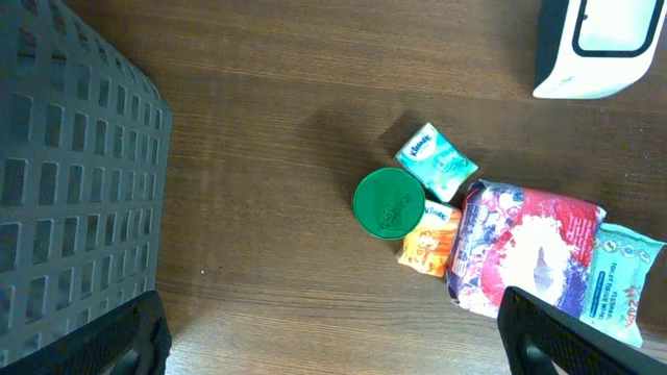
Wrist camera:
1. Which way does the mint-green packet at pixel x=626, y=251 slide in the picture if it's pulled toward the green lid, left or right?
left
2. Is less or more of the grey basket at pixel x=87, y=116 found on the photo's right half than on its left half?
less
3. If a pointer landed on the green lid when it was meant for the mint-green packet at pixel x=626, y=251, which direction would correct it, left or right?
right
